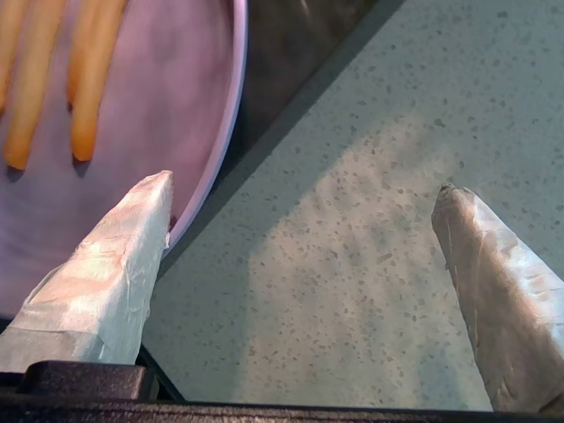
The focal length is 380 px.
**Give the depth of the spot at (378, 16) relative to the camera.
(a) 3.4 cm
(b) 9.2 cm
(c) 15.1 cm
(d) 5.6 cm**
c

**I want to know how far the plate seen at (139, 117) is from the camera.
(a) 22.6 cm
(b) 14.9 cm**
b

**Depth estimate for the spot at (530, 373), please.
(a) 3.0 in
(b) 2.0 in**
a

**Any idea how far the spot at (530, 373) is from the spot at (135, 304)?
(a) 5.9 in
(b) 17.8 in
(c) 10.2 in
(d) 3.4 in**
d

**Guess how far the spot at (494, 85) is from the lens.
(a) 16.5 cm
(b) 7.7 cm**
a

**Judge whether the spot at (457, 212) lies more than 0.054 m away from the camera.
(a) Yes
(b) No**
a

